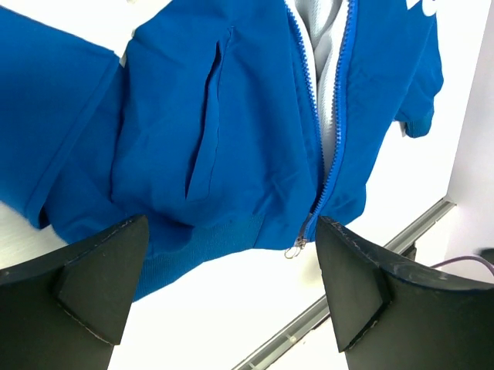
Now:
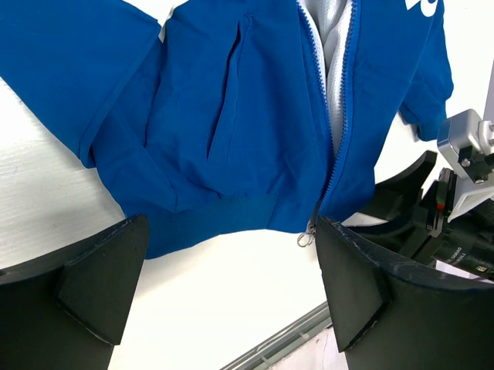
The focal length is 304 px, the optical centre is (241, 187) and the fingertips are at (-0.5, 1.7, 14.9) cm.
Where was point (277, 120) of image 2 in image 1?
[264, 142]
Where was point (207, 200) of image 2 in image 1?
[187, 239]
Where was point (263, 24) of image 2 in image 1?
[247, 36]
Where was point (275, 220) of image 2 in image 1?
[262, 239]
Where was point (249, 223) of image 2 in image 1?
[234, 246]
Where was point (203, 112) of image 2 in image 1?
[178, 149]
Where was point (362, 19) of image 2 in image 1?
[359, 22]
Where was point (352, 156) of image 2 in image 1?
[344, 173]
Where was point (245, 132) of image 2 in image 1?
[228, 159]
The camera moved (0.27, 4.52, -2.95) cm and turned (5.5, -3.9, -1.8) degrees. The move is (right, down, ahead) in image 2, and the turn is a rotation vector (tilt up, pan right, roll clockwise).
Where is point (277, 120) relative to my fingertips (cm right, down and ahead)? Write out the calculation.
Same point in image 1: (264, 142)
Lens distortion: small
Without the rotation = (264, 142) rotated by (-5.5, 3.9, 1.8) degrees = (286, 172)
Shift in y = 172 − 120 = 52 px
Pixels from centre = 172 − 187 = -15 px
Depth = (focal length × move down − pixels from centre × move ahead) ÷ shift = (304 × 4.52 − (-15) × (-2.95)) ÷ 52 = (1374.08 − 44.25) ÷ 52 = 1329.83 ÷ 52 = 25.6 cm
Right of the camera = (x − centre x) × depth ÷ focal length = (277 − 241) × 25.6 ÷ 304 = 3.0 cm
Down from the camera = (y − centre y) × depth ÷ focal length = (120 − 187) × 25.6 ÷ 304 = -5.6 cm
From the fingertips = (right, down, depth) − fingertips = (3.0, -5.6, 25.6) − (-0.5, 1.7, 14.9) = (3.5, -7.3, 10.7) cm
If I closed now, would that point be between the fingertips? no
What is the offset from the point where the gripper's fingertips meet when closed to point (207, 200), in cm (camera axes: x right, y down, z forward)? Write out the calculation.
Same point in image 1: (187, 239)
Lens distortion: small
Without the rotation = (187, 239) rotated by (-5.5, 3.9, 1.8) degrees = (205, 268)
Shift in y = 268 − 200 = 68 px
Pixels from centre = 268 − 187 = 81 px
Depth = (focal length × move down − pixels from centre × move ahead) ÷ shift = (304 × 4.52 − 81 × (-2.95)) ÷ 68 = (1374.08 − (-238.95)) ÷ 68 = 1613.03 ÷ 68 = 23.7 cm
Right of the camera = (x − centre x) × depth ÷ focal length = (207 − 241) × 23.7 ÷ 304 = -2.7 cm
Down from the camera = (y − centre y) × depth ÷ focal length = (200 − 187) × 23.7 ÷ 304 = 1.0 cm
From the fingertips = (right, down, depth) − fingertips = (-2.7, 1.0, 23.7) − (-0.5, 1.7, 14.9) = (-2.2, -0.7, 8.8) cm
If I closed now, would that point be between the fingertips? no
